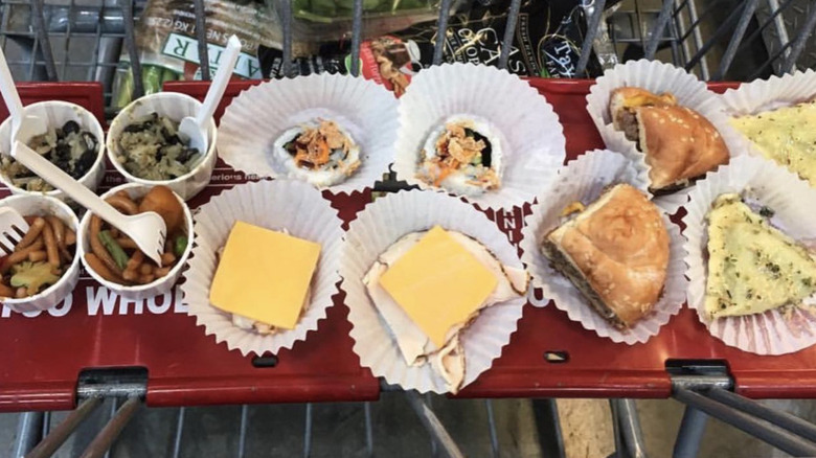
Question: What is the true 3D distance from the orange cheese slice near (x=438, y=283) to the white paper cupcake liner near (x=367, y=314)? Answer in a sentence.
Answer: The orange cheese slice near (x=438, y=283) and the white paper cupcake liner near (x=367, y=314) are 4.4 cm apart.

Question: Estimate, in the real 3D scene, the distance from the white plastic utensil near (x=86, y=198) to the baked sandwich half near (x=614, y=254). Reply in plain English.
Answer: Straight-line distance, the white plastic utensil near (x=86, y=198) to the baked sandwich half near (x=614, y=254): 29.3 cm.

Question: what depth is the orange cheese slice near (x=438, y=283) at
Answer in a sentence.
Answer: The distance from the camera to the orange cheese slice near (x=438, y=283) comes out to 62.2 cm.

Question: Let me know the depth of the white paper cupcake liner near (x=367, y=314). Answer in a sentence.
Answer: The picture puts the white paper cupcake liner near (x=367, y=314) at a depth of 62.9 cm.

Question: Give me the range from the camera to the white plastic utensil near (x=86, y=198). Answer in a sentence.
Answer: The camera sees the white plastic utensil near (x=86, y=198) at a depth of 58.7 cm.

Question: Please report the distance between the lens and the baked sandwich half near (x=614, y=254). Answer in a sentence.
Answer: The z-distance from the camera to the baked sandwich half near (x=614, y=254) is 64.2 cm.

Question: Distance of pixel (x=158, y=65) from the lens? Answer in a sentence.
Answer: Pixel (x=158, y=65) has a depth from the camera of 79.0 cm.

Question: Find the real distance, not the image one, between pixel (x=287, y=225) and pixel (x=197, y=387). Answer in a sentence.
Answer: The distance separating pixel (x=287, y=225) and pixel (x=197, y=387) is roughly 10.8 cm.

